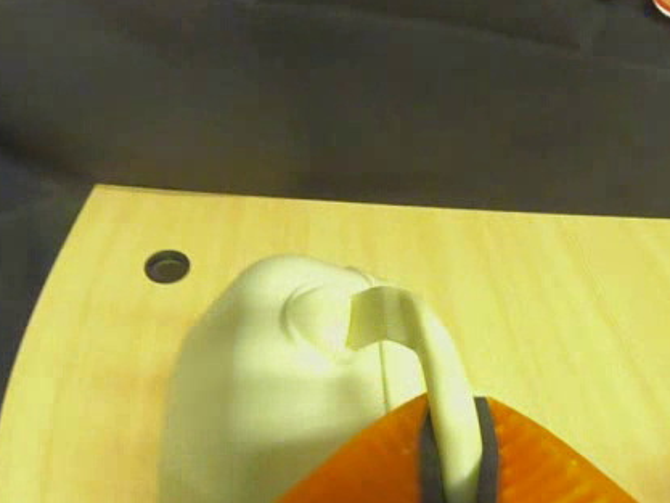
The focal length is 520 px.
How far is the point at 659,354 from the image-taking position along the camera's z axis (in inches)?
20.29

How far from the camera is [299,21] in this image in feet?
1.410

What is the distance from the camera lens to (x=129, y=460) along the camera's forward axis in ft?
1.388

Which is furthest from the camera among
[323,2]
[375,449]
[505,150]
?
[505,150]

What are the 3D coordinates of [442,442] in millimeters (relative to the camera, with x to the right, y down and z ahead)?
(23, 53, 116)

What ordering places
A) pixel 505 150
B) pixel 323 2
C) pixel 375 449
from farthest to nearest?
pixel 505 150
pixel 323 2
pixel 375 449

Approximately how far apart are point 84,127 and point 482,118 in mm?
476

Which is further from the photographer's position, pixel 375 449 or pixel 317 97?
pixel 317 97

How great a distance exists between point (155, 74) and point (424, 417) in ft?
1.627

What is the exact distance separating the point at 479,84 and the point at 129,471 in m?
0.562

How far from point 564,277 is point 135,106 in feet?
1.891

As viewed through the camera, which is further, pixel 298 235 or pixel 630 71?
pixel 298 235

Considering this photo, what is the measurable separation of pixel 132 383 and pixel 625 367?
1.740ft

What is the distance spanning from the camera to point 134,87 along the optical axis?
512 millimetres

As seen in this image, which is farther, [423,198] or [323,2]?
[423,198]

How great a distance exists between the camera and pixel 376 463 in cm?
11.0

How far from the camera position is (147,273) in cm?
57.6

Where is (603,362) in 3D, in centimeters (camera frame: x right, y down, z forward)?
(29.3, 15.2, 51.2)

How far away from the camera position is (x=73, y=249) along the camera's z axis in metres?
0.588

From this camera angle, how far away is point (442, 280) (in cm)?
60.6

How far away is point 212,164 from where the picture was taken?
2.017ft

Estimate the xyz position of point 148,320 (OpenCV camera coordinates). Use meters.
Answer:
(-0.205, 0.087, 0.531)

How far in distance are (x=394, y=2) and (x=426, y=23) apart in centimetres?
4.1
